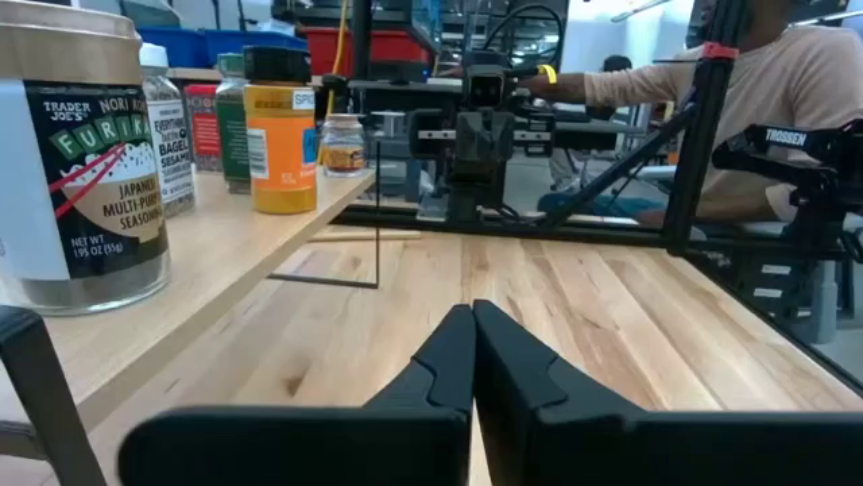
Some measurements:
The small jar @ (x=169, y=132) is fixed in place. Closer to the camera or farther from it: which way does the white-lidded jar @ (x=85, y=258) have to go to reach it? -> farther
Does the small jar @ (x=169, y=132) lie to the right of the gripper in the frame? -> no
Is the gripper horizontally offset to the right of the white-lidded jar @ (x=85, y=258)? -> yes
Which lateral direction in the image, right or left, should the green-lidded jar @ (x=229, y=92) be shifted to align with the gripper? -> right
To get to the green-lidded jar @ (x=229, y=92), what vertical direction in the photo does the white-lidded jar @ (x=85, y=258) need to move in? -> up
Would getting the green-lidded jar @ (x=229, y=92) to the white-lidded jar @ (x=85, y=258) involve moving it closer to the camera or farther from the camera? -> closer
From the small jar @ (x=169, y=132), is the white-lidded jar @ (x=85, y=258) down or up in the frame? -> down
